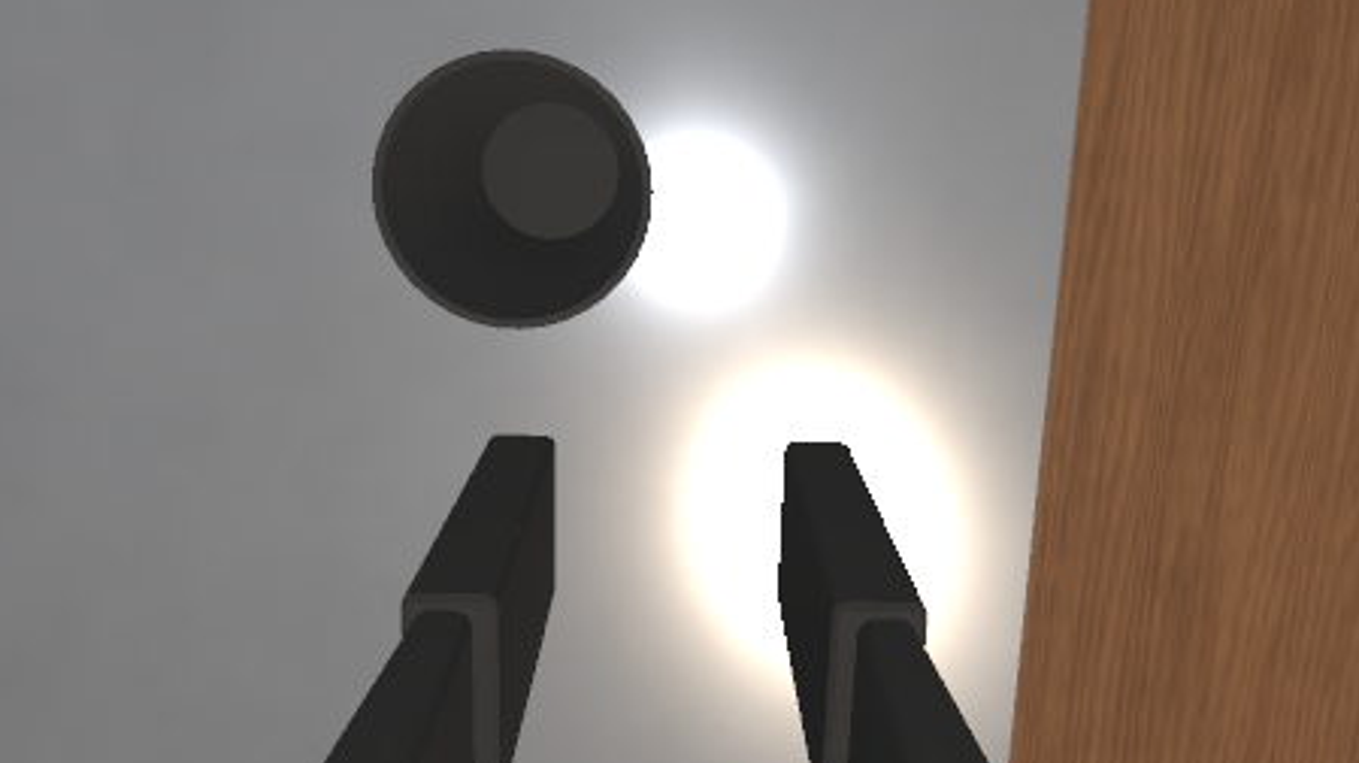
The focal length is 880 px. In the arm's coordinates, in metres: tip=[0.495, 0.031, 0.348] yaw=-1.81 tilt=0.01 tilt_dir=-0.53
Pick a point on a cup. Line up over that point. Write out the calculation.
Cup: at (513, 189)
Going straight down, the gripper lands at: (674, 219)
Offset right in the image ≈ -0.064 m
Offset up in the image ≈ 0.010 m
Image right, in the arm's axes = (cos(yaw), sin(yaw)) = (cos(-1.81), sin(-1.81)) = (-0.237, -0.972)
Image up, in the arm's axes = (-sin(yaw), cos(yaw)) = (0.972, -0.237)
Move = offset right * image right + offset up * image up = -0.064 * (-0.237, -0.972) + 0.010 * (0.972, -0.237) = (0.025, 0.060) m
Target = tip + move = (0.495, 0.031) + (0.025, 0.060) = (0.520, 0.091) m
Distance to move = sqrt(0.025^2 + 0.060^2) = 0.065 m
Already lined up (within 0.02 m)? 0.065 >= 0.02, so no
